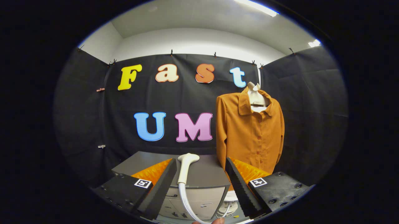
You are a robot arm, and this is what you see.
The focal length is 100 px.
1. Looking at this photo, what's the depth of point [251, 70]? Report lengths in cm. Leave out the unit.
116.1
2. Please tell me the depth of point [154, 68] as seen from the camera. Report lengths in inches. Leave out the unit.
34.2
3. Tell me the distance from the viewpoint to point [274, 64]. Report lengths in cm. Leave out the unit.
85.3
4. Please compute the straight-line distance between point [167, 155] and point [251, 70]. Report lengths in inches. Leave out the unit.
58.7
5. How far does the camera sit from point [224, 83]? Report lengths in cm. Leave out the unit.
104.6
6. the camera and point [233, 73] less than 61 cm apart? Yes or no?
No
